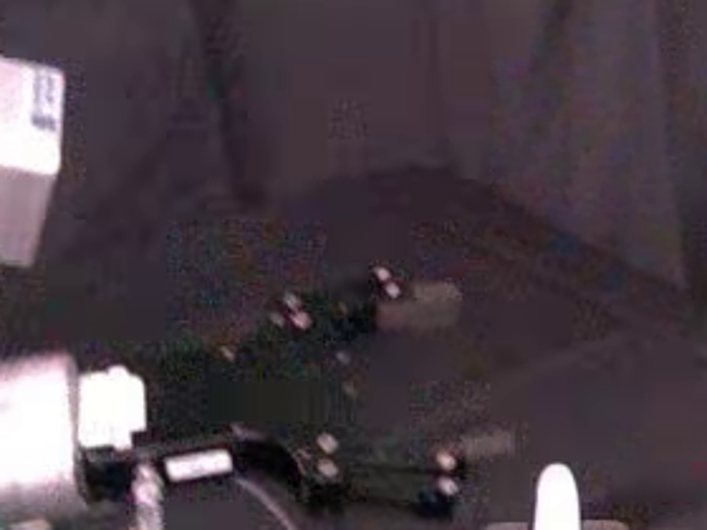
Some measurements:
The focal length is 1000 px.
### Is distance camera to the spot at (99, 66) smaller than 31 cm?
no

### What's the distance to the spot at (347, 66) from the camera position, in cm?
~84.1 cm

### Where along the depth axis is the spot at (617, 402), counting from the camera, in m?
~0.545 m

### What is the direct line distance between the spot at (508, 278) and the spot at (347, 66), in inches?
~10.3 in

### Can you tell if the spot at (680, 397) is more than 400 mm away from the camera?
yes

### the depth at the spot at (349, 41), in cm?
~83.1 cm

